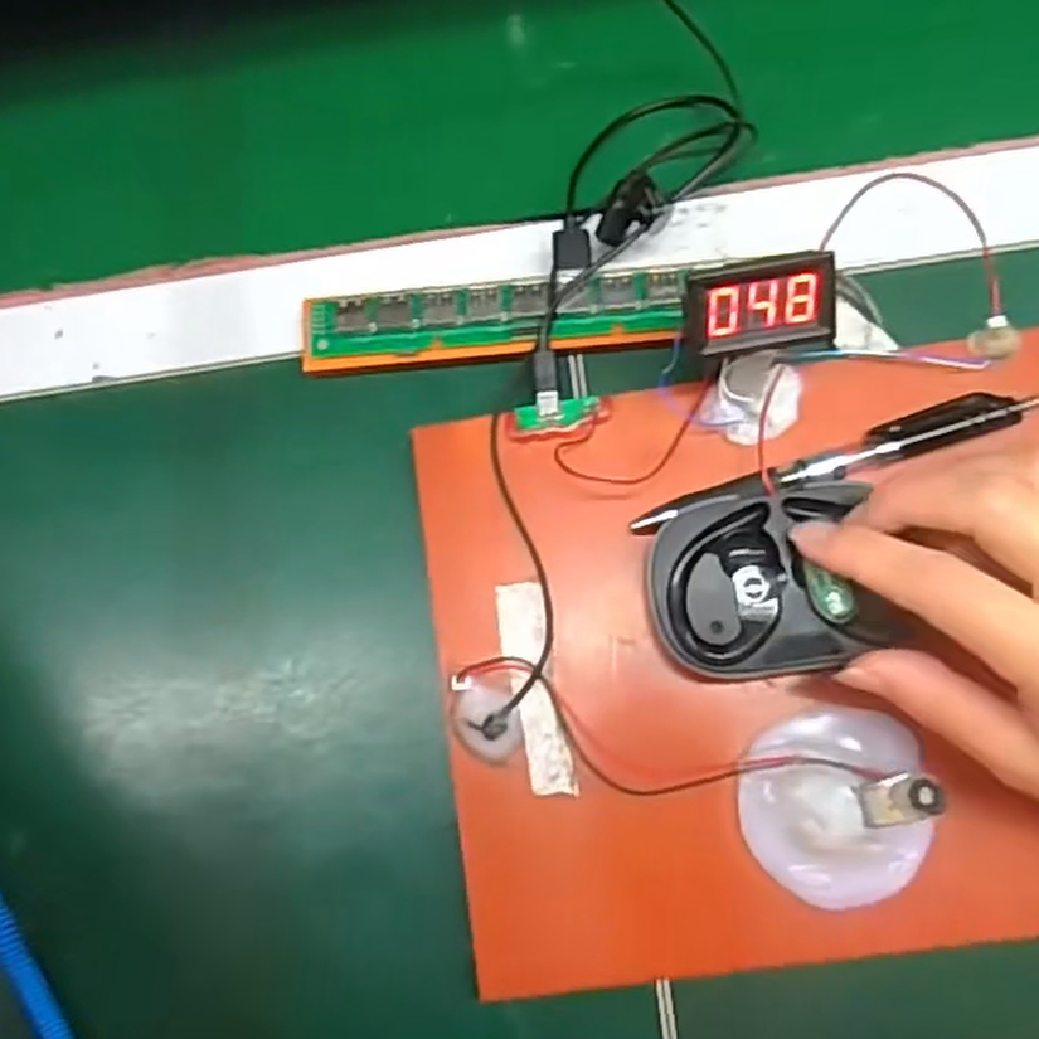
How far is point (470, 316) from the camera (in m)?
0.357
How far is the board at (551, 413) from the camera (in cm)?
35.4
